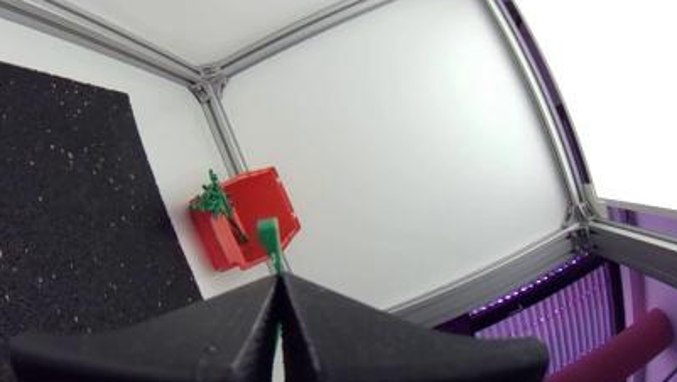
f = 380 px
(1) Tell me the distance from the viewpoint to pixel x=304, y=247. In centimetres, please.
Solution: 91.9 centimetres
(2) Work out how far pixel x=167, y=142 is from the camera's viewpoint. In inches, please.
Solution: 25.1 inches
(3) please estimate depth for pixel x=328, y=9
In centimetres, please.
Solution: 84.0 centimetres
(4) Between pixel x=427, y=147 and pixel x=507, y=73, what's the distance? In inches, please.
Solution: 11.0 inches
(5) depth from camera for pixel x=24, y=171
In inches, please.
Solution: 11.0 inches
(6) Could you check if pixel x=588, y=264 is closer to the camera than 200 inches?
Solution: yes
